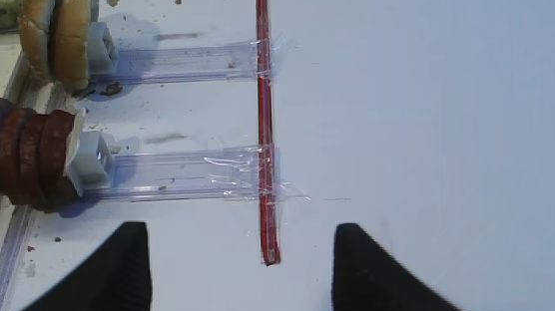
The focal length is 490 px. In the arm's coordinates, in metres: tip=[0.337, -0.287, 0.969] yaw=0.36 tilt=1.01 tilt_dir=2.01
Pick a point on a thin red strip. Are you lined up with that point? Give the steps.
Thin red strip: at (263, 80)
Where the gripper would land, going straight down: below the picture
Gap right in the picture ≈ -0.003 m
Gap up in the picture ≈ 0.217 m
Picture right, in the arm's axes = (cos(yaw), sin(yaw)) = (cos(0.36), sin(0.36)) = (0.936, 0.352)
Picture up, in the arm's axes = (-sin(yaw), cos(yaw)) = (-0.352, 0.936)
Move = gap right × picture right + gap up × picture up = -0.003 × (0.936, 0.352) + 0.217 × (-0.352, 0.936) = (-0.079, 0.202) m
New position = tip + move = (0.337, -0.287) + (-0.079, 0.202) = (0.258, -0.085) m
Length of the move = √((-0.079)² + 0.202²) = 0.217 m
Lined up (within 0.02 m)? 0.217 ≥ 0.02, so no
